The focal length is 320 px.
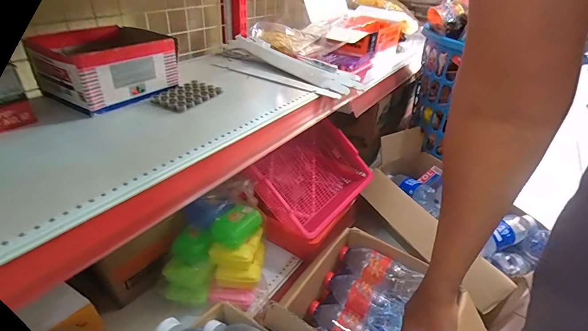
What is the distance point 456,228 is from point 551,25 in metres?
0.20

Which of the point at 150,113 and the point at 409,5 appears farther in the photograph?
the point at 409,5

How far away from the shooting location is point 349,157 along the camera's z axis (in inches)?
33.96

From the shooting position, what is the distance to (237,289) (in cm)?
60.1

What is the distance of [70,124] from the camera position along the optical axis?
0.47 metres

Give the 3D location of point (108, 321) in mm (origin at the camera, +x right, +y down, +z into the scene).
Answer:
(-342, 287, 587)

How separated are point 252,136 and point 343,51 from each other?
488 millimetres

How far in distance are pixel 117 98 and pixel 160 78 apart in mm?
83

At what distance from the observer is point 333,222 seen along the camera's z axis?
0.71 metres

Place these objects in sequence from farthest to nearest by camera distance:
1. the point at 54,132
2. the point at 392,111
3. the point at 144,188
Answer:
the point at 392,111 → the point at 54,132 → the point at 144,188

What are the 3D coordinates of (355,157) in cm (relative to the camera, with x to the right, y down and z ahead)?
(16.3, -2.1, 84.8)

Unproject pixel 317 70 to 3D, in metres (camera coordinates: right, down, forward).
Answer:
(0.050, -0.204, 0.686)

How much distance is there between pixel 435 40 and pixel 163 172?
0.82 m

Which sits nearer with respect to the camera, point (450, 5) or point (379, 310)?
point (379, 310)

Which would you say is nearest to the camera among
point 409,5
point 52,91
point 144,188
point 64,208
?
point 64,208

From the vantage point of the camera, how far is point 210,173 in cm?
42.4

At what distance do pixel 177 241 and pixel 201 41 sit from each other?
0.49m

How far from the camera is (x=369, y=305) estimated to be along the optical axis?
612 millimetres

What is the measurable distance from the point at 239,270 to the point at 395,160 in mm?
585

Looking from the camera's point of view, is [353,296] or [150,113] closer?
[150,113]

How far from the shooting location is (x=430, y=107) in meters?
0.96

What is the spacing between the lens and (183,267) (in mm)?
611

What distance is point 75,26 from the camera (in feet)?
1.87
